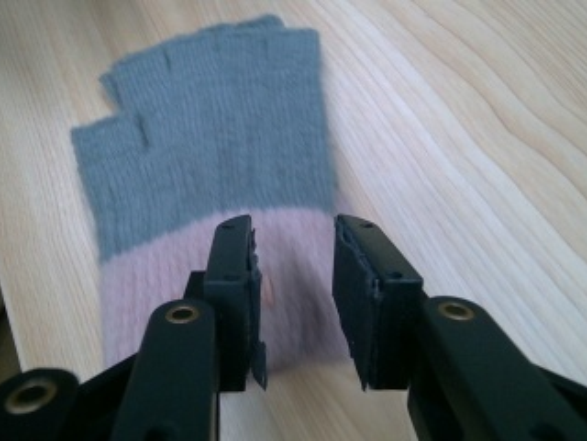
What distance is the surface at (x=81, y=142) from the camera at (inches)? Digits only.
6.9

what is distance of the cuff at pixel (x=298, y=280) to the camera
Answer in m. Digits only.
0.156

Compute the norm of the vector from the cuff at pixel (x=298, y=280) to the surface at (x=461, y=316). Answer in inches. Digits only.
3.5

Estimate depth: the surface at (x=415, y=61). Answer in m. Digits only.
0.194

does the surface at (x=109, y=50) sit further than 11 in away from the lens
No.

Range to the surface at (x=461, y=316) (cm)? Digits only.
7.1

